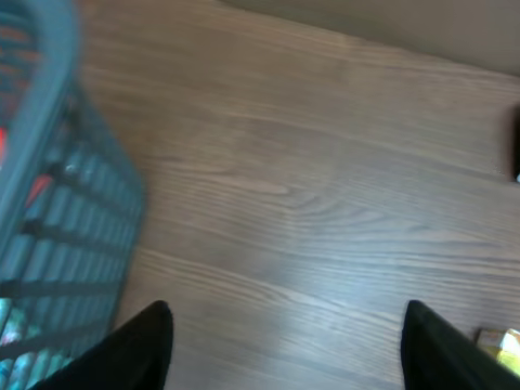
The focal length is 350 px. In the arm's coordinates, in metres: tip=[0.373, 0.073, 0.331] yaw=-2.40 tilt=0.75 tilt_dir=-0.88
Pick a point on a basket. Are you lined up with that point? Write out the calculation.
Basket: at (39, 269)
Going straight down, the gripper lands at: (267, 306)
Offset right in the picture ~ -0.150 m
Offset up in the picture ~ 0.025 m
Picture right, in the arm's axes = (cos(yaw), sin(yaw)) = (cos(-2.40), sin(-2.40)) = (-0.737, -0.675)
Picture up, in the arm's axes = (-sin(yaw), cos(yaw)) = (0.675, -0.737)
Move = offset right * picture right + offset up * picture up = -0.150 * (-0.737, -0.675) + 0.025 * (0.675, -0.737) = (0.127, 0.083) m
Target = tip + move = (0.373, 0.073) + (0.127, 0.083) = (0.500, 0.156) m
Distance to move = sqrt(0.127**2 + 0.083**2) = 0.152 m
Lined up (within 0.02 m)? 0.152 >= 0.02, so no
